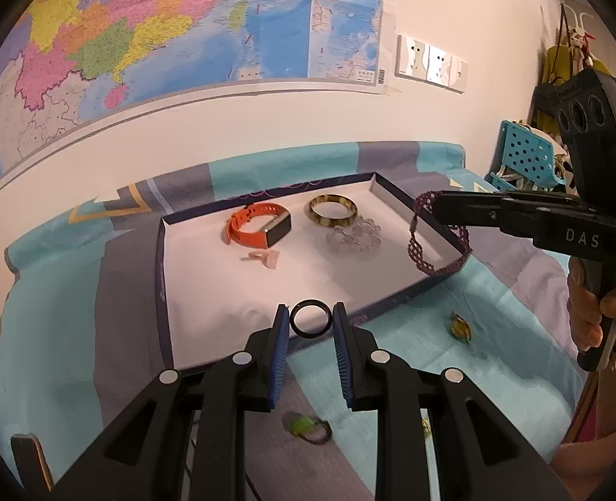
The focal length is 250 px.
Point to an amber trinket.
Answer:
[460, 326]

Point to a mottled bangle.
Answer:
(333, 210)

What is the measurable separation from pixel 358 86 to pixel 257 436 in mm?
469

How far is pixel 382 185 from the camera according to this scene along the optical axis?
13.13 inches

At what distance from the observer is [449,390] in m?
0.06

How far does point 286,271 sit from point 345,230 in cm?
8.9

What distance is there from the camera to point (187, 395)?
6.1 cm

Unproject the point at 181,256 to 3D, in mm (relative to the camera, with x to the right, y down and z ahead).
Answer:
(-134, 7, 235)

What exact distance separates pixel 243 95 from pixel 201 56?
87 millimetres

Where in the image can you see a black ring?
(310, 319)

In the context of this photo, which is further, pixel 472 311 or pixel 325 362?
pixel 472 311

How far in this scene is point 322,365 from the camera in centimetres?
16.7

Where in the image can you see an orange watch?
(260, 228)

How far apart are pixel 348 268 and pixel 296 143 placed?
0.764ft

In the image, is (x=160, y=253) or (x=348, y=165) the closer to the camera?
(x=160, y=253)

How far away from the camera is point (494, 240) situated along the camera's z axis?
0.937 ft

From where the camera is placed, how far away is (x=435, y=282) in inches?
8.45

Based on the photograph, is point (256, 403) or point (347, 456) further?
point (347, 456)

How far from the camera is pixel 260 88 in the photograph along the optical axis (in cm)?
28.5

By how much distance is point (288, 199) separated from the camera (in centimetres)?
30.2

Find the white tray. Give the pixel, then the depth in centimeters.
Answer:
[212, 294], 20.5 centimeters

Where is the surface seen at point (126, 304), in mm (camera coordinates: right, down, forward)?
(-175, 53, 185)

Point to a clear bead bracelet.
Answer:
(353,236)
